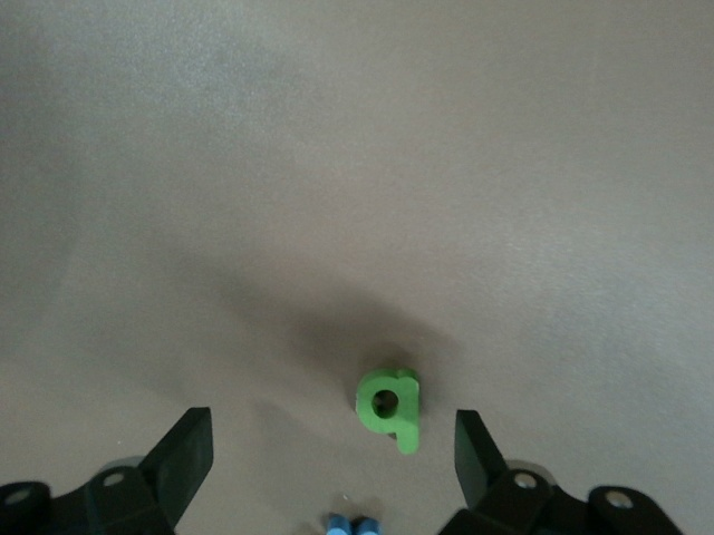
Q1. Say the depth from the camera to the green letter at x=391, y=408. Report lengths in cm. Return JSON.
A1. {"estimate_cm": 17.0}

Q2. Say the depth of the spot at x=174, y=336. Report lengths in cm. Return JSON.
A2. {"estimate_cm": 17.0}

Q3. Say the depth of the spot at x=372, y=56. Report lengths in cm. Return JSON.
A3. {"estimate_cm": 14.9}

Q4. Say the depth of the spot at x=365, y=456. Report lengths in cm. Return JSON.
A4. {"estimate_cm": 17.7}

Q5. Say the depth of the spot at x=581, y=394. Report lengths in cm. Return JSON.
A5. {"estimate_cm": 17.0}

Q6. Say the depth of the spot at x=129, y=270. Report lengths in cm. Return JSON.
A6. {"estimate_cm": 16.5}

